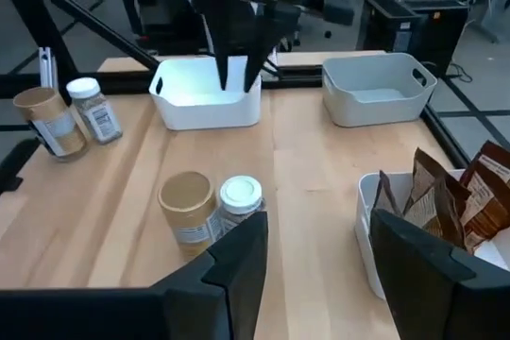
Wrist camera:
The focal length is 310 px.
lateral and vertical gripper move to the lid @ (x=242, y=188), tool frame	5.9 cm left and 7.7 cm down
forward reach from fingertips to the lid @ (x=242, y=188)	20.7 cm
